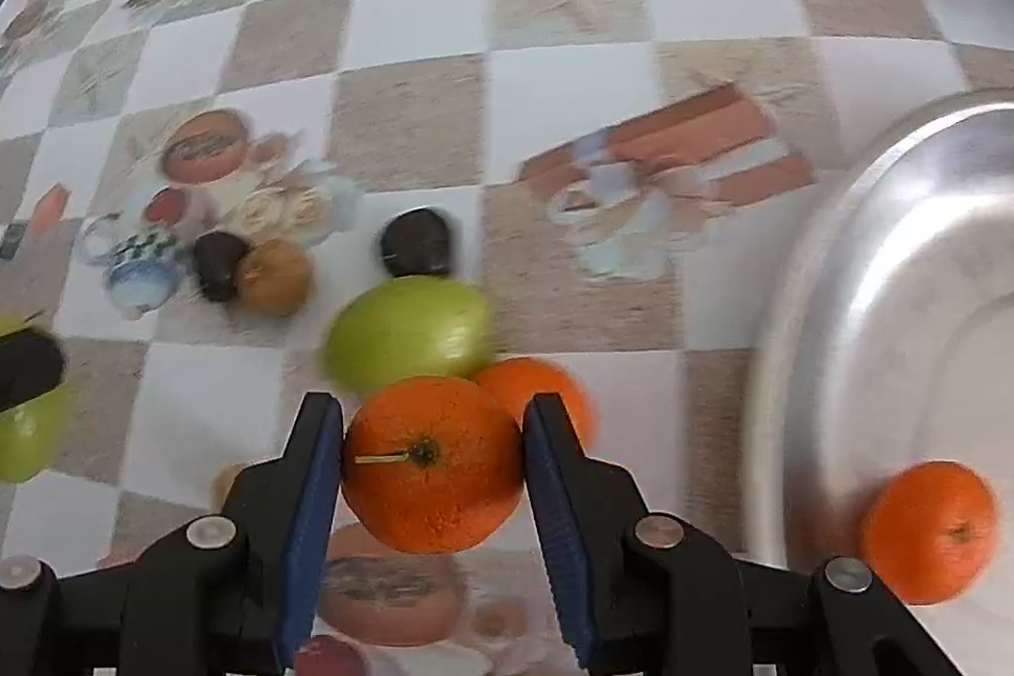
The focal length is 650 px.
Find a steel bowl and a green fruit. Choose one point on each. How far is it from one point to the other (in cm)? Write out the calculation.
Steel bowl: at (911, 341), depth ≈ 15.7 cm
Green fruit: at (408, 327), depth ≈ 17.7 cm
Gap across the image ≈ 15.5 cm
Depth gap = 17.7 − 15.7 = 2.0 cm
Distance = √(gap across the image² + depth gap²) = √(15.5² + 2.0²) = 15.6 cm
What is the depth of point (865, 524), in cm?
13.2
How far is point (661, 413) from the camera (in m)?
0.177
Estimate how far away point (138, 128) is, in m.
0.306
